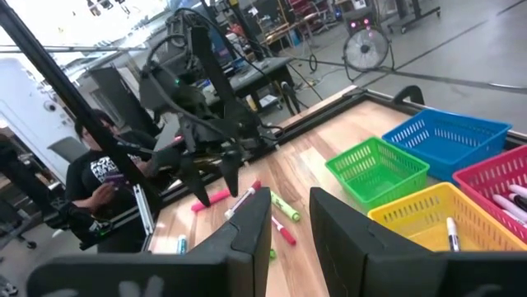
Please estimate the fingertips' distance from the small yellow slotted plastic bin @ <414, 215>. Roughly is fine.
About 13 in.
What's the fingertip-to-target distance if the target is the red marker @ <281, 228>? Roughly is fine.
About 16 in.
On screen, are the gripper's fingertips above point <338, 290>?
Yes.
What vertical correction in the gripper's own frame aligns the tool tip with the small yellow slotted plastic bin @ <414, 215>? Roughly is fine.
Down by 6 in.
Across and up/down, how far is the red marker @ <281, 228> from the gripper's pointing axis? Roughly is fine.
Right by 1 in and down by 10 in.
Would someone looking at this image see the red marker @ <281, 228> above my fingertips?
No.
